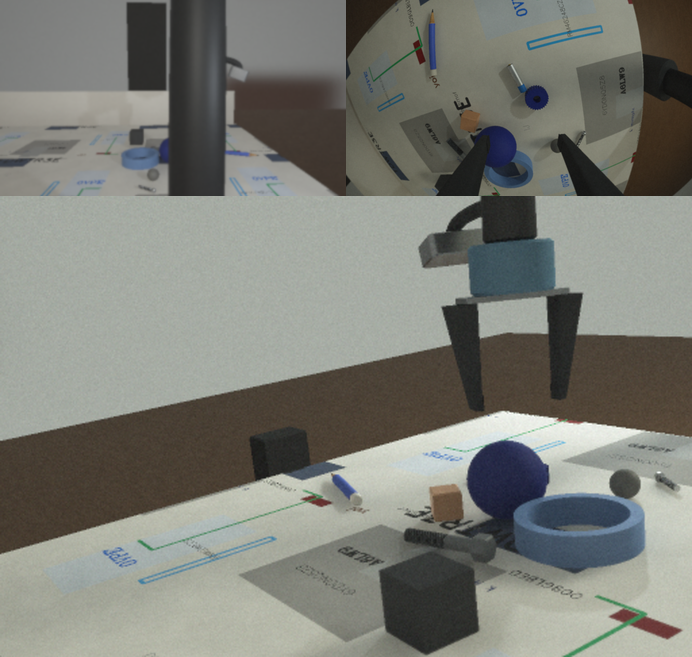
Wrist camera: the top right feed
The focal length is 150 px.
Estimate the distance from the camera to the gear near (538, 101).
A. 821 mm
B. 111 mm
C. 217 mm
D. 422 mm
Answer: C
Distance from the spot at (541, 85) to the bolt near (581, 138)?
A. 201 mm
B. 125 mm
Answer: B
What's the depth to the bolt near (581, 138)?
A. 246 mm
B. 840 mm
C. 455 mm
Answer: A
